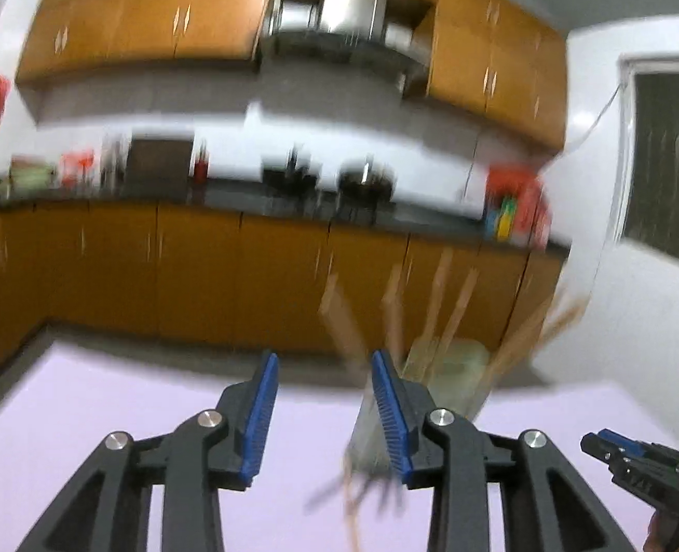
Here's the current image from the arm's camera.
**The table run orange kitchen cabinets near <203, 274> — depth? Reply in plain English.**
Depth: 4.3 ft.

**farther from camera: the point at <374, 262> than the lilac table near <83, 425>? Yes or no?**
Yes.

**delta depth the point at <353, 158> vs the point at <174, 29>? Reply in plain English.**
I'd say 2.5 ft.

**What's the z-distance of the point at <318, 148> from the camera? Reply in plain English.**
5.8 ft.

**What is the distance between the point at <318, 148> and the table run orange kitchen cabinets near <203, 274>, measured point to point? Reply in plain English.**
I get 3.3 ft.

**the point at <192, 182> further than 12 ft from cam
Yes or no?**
No.

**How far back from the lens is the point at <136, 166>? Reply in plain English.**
Approximately 5.0 ft.

